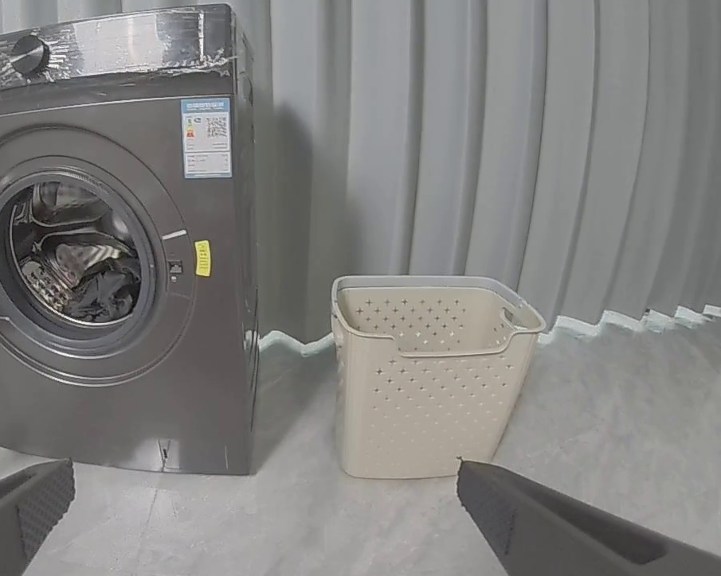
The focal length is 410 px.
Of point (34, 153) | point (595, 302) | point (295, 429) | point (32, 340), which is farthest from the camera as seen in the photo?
point (595, 302)

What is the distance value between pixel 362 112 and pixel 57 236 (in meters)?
0.853

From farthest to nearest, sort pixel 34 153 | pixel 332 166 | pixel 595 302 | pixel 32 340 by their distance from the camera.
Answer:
pixel 595 302 → pixel 332 166 → pixel 32 340 → pixel 34 153

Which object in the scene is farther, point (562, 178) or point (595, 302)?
point (595, 302)

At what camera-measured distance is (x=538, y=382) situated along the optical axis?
1.206m

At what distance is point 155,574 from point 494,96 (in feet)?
4.506

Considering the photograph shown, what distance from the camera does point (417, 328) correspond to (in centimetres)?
96.5

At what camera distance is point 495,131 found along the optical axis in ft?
3.827

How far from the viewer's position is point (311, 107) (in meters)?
1.019

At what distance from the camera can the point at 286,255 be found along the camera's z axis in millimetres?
1164

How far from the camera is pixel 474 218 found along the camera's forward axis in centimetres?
126.0

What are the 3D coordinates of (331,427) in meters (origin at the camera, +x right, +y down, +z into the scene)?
(-0.060, 0.333, 0.970)

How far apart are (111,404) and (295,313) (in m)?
0.653

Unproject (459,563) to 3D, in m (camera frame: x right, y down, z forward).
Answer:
(0.192, 0.476, 0.662)

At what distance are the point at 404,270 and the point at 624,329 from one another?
968 millimetres

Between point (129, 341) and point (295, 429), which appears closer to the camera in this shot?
point (129, 341)

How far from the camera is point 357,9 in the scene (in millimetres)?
965

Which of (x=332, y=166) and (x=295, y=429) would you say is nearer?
(x=295, y=429)

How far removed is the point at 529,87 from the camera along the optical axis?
1.117 meters

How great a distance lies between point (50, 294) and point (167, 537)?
542 mm

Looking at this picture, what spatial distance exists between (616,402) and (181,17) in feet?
4.462

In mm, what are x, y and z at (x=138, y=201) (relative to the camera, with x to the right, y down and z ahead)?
(-319, -126, 534)

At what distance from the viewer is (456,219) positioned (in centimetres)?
122.7
